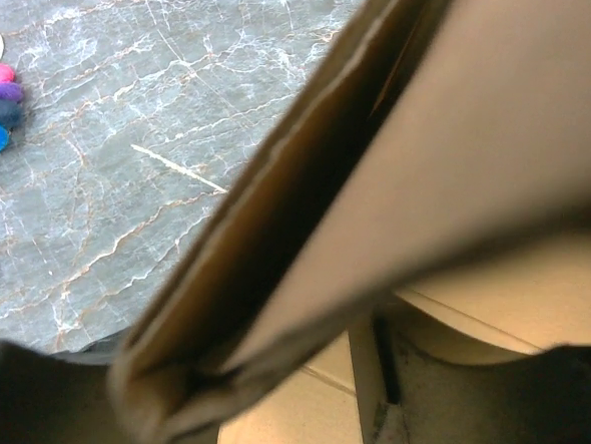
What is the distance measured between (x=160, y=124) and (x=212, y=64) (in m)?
0.047

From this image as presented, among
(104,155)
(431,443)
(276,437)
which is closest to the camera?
(431,443)

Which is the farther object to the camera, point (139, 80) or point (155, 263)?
point (139, 80)

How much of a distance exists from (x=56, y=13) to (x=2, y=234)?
0.135m

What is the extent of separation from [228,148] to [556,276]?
190 mm

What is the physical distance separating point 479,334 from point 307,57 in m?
0.181

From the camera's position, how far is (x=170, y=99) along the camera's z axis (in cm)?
22.4

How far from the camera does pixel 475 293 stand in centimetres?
20.6

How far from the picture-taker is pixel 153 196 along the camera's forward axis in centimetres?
21.3

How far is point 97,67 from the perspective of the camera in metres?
0.227

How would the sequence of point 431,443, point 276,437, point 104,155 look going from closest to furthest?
point 431,443, point 276,437, point 104,155

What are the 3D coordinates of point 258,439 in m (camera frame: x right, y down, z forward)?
(-0.018, 0.105, 0.189)

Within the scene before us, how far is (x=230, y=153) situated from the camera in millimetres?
218

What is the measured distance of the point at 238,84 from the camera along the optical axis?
22.7cm

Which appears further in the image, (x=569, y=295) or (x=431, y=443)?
(x=569, y=295)

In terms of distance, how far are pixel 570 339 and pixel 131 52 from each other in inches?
11.42

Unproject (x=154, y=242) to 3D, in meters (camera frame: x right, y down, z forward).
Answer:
(-0.075, 0.011, 0.208)

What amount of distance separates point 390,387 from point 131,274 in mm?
161

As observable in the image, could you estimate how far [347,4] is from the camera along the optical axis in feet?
0.786

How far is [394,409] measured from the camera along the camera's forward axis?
81 millimetres

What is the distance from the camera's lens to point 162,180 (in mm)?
214

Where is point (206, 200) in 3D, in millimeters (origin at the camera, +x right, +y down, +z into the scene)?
(-48, -11, 213)
